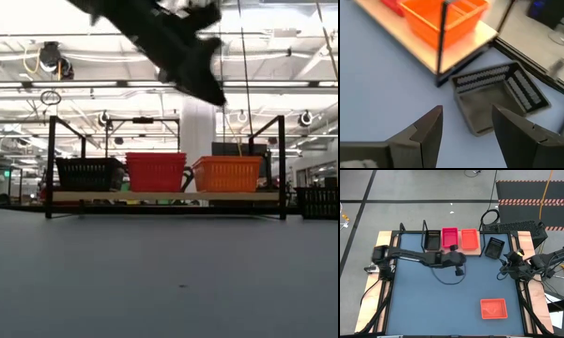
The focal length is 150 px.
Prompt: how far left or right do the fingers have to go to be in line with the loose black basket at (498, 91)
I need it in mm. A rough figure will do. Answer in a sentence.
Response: The left/right displacement of the loose black basket at (498, 91) relative to the tool tip is 88 millimeters right.

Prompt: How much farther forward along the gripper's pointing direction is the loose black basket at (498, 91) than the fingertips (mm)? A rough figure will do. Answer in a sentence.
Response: Only counting the approach direction, the loose black basket at (498, 91) is forward of the fingertip plane by 202 millimeters.

